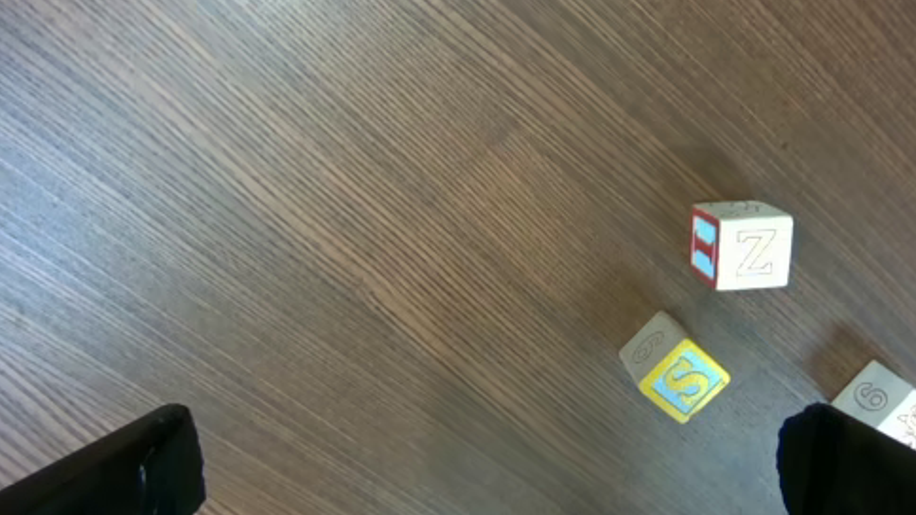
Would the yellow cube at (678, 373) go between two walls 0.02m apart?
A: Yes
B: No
B
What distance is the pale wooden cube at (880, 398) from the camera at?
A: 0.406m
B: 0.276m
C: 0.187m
B
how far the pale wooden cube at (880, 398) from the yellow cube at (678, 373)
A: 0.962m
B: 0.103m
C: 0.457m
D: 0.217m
B
